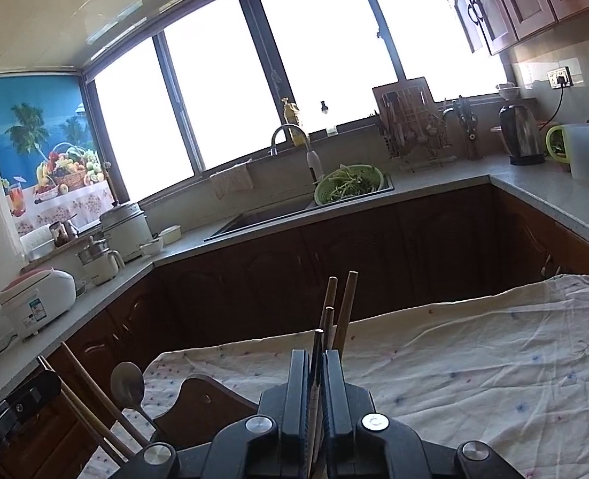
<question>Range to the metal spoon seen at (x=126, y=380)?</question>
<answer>21.3 cm</answer>
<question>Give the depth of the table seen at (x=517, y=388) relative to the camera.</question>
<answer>26.8 cm</answer>
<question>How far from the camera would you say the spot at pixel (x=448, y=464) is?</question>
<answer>5.6 cm</answer>
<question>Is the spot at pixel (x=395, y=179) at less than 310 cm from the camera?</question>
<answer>yes</answer>
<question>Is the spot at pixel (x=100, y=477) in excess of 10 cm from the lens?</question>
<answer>yes</answer>
